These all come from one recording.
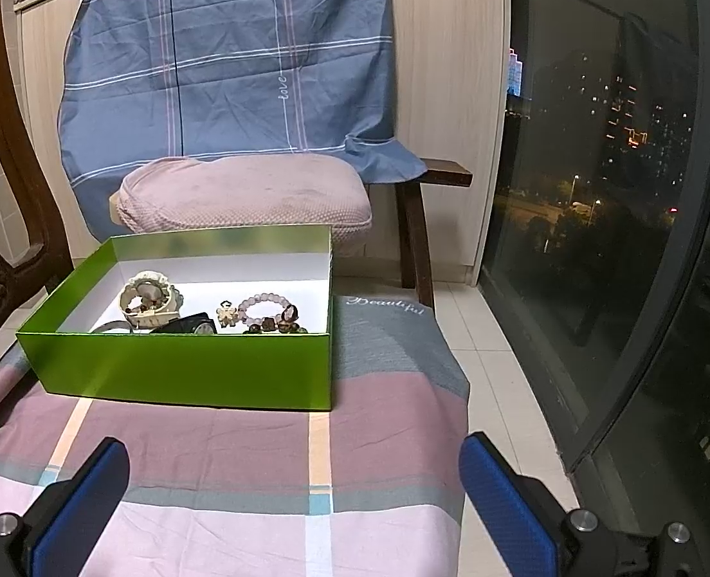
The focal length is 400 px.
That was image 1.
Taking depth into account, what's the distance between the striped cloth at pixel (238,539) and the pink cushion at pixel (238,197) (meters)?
approx. 0.419 meters

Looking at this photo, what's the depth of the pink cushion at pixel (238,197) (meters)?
approx. 0.502 meters

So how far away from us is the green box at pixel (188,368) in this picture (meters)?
approx. 0.265 meters

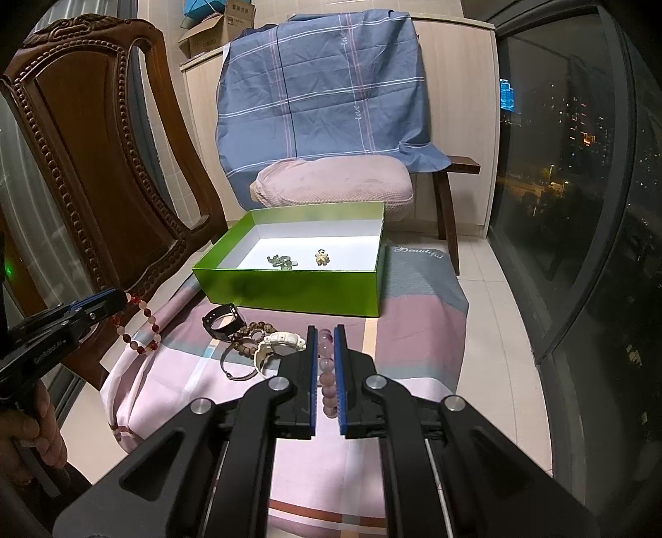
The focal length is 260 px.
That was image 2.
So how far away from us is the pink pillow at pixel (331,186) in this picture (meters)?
approx. 0.519 meters

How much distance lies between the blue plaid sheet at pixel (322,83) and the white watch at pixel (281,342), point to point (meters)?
approx. 1.051 meters

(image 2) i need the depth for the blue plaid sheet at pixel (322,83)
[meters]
approx. 0.865 meters

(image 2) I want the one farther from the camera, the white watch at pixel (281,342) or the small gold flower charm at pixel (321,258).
the small gold flower charm

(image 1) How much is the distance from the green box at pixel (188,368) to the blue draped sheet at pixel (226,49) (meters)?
approx. 0.968 meters

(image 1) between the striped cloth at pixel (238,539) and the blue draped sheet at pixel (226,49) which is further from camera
the blue draped sheet

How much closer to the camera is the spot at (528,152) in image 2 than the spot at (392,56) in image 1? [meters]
0.264 meters

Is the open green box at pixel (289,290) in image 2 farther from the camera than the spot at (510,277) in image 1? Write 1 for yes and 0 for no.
0

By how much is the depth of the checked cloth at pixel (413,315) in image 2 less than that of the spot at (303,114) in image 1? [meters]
0.695 meters

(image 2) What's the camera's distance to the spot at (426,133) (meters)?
approx. 0.906 meters

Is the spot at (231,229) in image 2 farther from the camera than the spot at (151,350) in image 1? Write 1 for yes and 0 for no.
1

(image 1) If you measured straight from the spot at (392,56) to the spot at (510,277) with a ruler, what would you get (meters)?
approx. 0.732 meters

